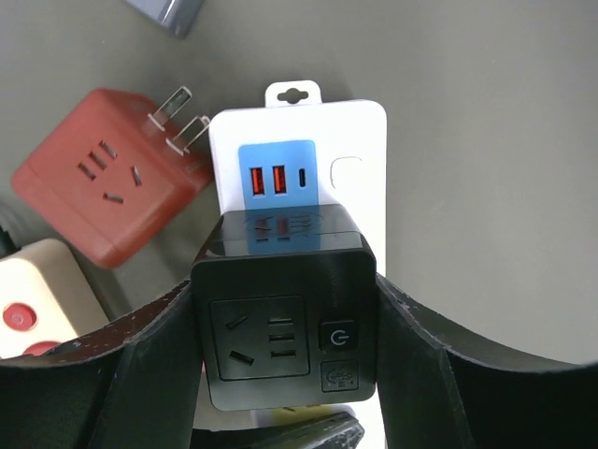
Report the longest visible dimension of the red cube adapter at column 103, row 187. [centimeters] 9.2 centimeters.
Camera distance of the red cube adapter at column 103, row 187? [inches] 5.9 inches.
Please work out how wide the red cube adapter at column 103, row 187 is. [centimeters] 5.6 centimeters.
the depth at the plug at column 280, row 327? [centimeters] 11.7 centimeters.
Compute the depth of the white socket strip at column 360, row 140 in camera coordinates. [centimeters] 15.8 centimeters.
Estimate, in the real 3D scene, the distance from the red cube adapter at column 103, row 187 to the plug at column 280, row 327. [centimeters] 9.4 centimeters.
